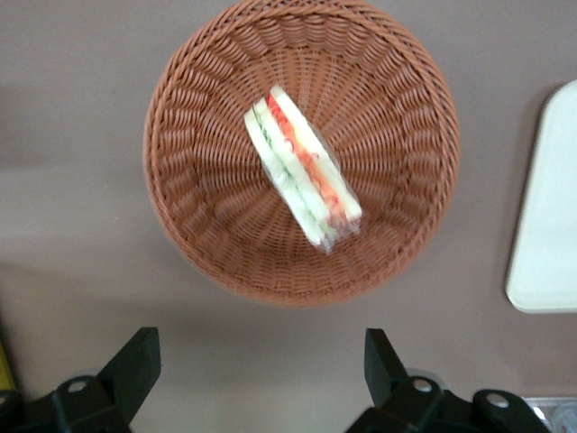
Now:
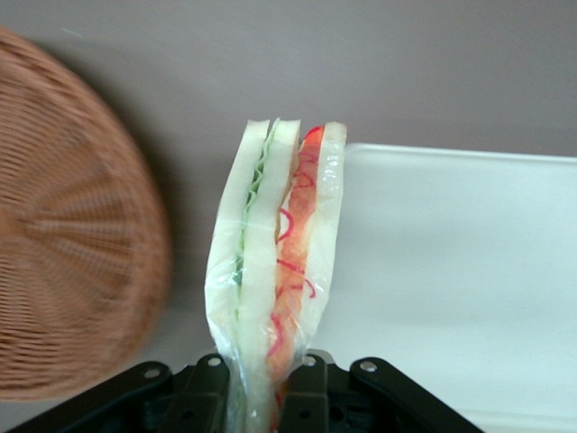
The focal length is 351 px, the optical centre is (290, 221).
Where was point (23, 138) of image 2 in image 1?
[318, 94]
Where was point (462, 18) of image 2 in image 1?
out of view
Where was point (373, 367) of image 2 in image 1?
on the gripper
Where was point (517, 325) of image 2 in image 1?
out of view
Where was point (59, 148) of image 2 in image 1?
[345, 99]
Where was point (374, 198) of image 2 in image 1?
out of view
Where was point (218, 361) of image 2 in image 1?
on the gripper
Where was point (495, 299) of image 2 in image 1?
out of view
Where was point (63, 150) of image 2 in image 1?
[349, 100]
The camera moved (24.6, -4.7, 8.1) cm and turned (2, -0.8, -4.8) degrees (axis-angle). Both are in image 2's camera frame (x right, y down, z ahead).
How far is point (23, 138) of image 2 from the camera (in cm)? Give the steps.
In image 1: (318, 94)
Lens distortion: small
Without the rotation = (318, 94) rotated by (-2, 0.8, 4.8) degrees = (332, 110)
Disparity in x = 332 - 23 = 309 px
Pixels from centre = 332 - 290 = 42 px
Depth = (focal length * move right - pixels from centre * move ahead) / disparity = (351 * 24.6 - 42 * 8.1) / 309 = (8634.6 - 340.2) / 309 = 8294.4 / 309 = 26.8 cm
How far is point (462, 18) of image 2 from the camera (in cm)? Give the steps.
In image 1: out of view, so can't triangulate
Estimated depth ~ 24.2 cm
